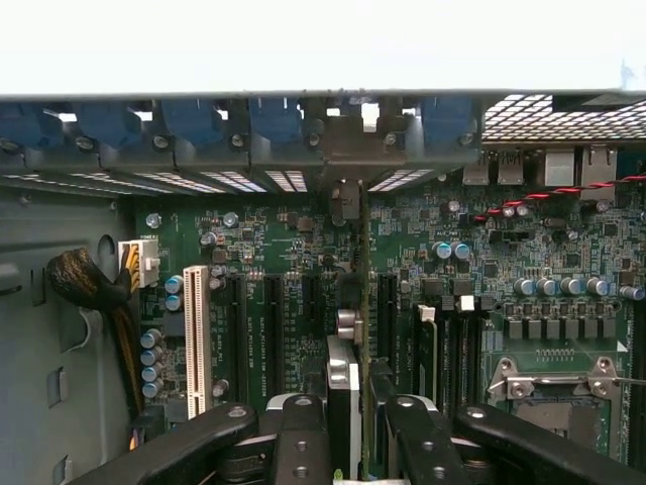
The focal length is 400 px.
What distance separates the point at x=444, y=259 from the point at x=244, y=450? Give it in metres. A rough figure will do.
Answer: 0.16
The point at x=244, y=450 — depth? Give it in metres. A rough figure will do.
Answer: 0.09
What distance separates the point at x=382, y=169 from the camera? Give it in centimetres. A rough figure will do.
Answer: 12
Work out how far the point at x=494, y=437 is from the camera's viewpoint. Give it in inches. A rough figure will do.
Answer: 4
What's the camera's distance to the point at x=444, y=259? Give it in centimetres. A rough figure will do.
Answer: 22
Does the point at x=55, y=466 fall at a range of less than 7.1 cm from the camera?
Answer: No.
